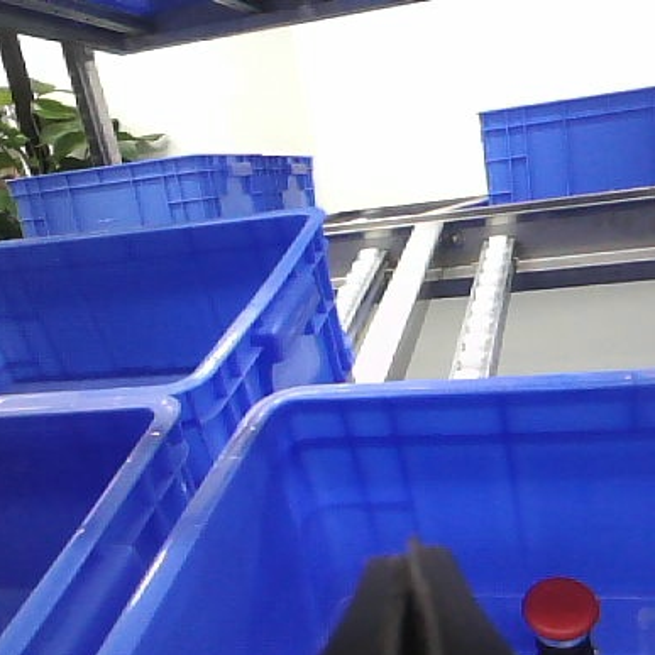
How far ahead, along the approach direction, is the red button at (x=561, y=608) from the gripper fingers? Roughly is fine.
About 26 cm

What direction, left or right, puts the gripper in line with the red button at (x=561, y=608)?
Right

